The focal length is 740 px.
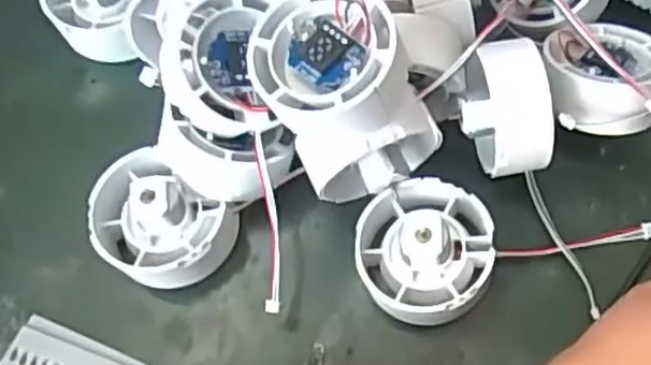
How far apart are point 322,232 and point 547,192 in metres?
0.098

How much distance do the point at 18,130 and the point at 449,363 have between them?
21.7cm

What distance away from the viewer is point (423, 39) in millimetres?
294

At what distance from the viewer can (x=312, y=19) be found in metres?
0.272

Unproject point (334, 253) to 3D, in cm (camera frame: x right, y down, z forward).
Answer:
(0.5, 3.0, 31.2)

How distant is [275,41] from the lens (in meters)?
0.273

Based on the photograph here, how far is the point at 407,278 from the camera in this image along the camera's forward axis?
0.935 feet

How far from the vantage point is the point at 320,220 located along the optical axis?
318 millimetres

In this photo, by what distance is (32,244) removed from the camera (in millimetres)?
333

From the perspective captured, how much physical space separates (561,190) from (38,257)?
22.3cm

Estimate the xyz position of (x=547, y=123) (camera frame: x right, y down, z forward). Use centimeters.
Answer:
(8.6, -2.3, 27.7)

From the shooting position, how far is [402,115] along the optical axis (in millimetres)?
277

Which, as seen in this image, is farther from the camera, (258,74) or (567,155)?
(567,155)

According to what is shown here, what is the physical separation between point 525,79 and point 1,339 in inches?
9.12

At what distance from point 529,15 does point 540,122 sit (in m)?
0.072

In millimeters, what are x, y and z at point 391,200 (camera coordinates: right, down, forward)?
(28, 7, 297)

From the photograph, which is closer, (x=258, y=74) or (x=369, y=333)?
(x=258, y=74)

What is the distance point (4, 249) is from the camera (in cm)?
33.1

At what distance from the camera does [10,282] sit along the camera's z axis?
12.80 inches

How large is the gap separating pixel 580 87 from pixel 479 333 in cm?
10.8
